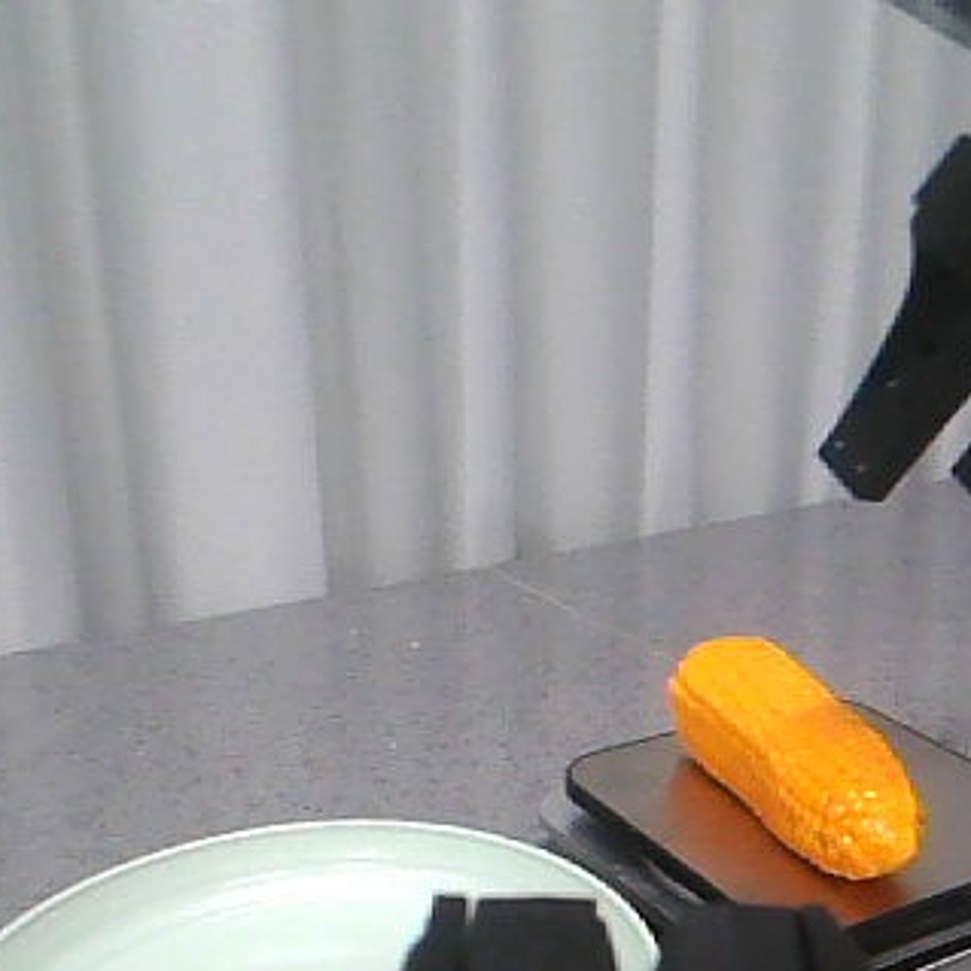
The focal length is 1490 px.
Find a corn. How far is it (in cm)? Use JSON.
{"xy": [765, 729], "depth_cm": 48.1}
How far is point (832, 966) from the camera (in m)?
0.103
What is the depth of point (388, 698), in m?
0.686
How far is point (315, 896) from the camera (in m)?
0.490
